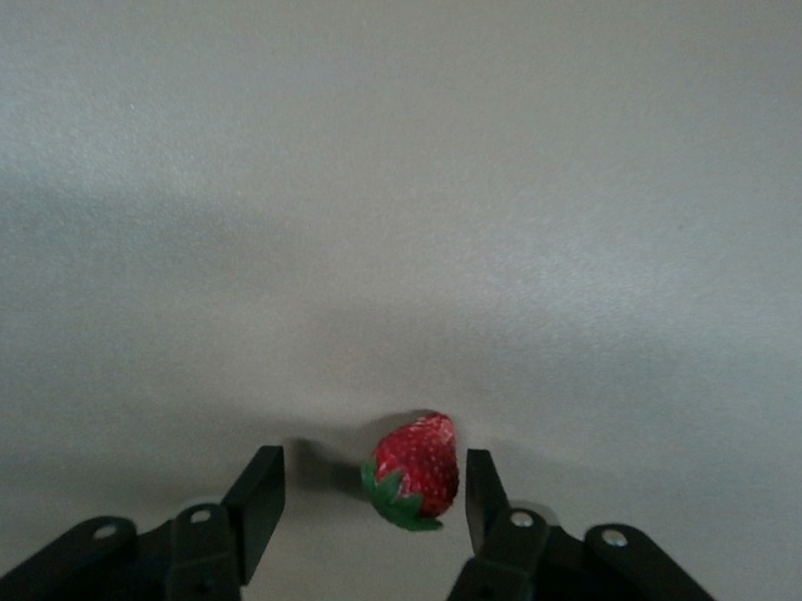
The round red textured strawberry has a width of 0.03 m.
The camera is separated from the round red textured strawberry by 0.14 m.
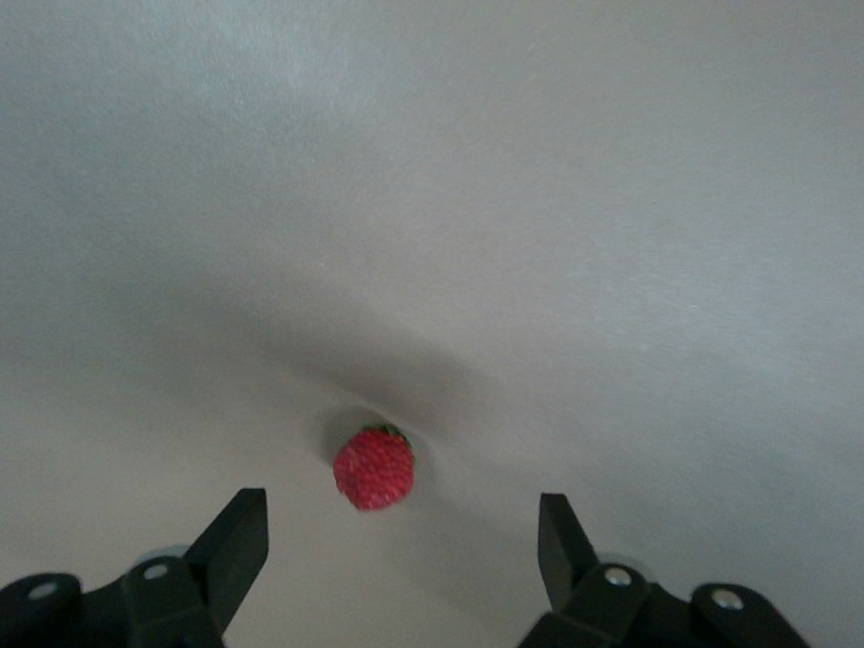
The camera is separated from the round red textured strawberry by 0.19 m.
